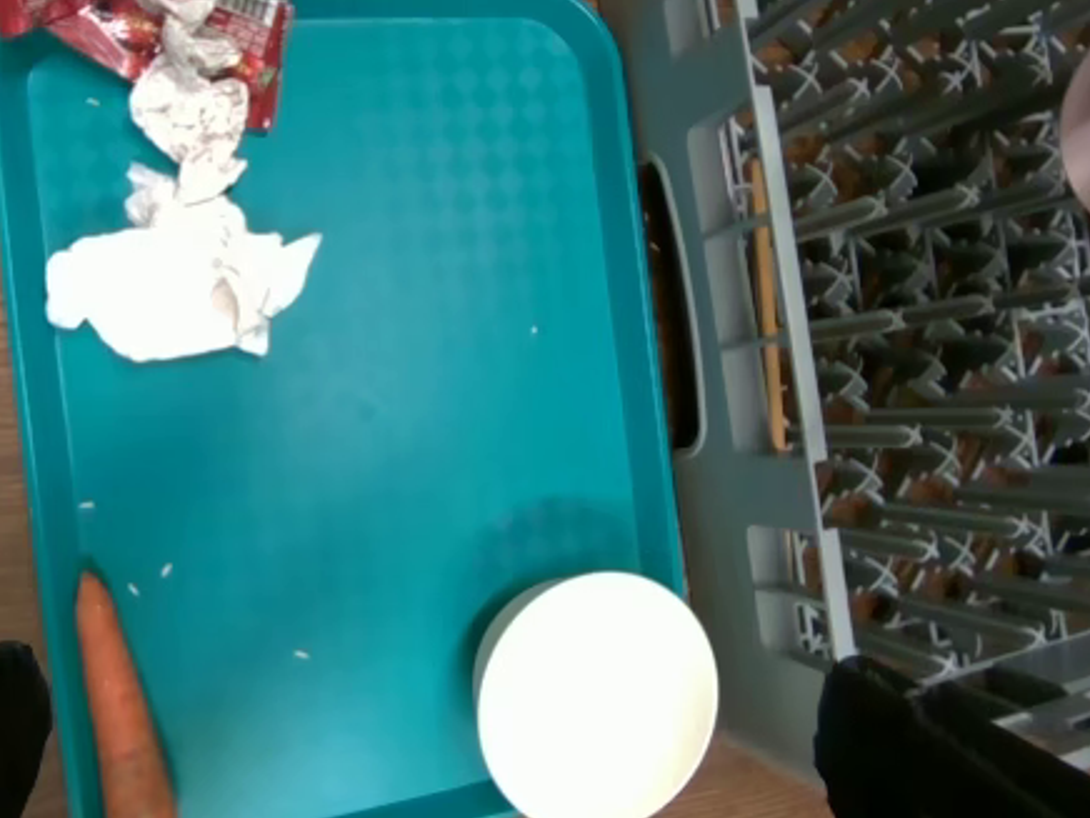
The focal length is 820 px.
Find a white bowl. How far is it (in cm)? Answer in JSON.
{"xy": [596, 661], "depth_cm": 37.1}
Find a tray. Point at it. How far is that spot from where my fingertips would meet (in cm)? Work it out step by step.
Where the fingertips would meet: at (428, 687), depth ≈ 9.5 cm
Tray: at (363, 481), depth ≈ 39.2 cm
Forward = object depth - fingertip depth = 39.2 - 9.5 = 29.7 cm
Right of the fingertips ≈ -3.4 cm
Down from the fingertips ≈ 0.6 cm
Straight-line distance = sqrt(forward^2 + right^2 + down^2) = sqrt(29.7^2 + (-3.4)^2 + 0.6^2) = 29.9 cm
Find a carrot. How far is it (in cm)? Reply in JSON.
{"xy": [141, 809], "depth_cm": 34.2}
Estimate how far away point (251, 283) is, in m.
0.352
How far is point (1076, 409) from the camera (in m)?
0.445
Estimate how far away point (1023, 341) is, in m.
0.470
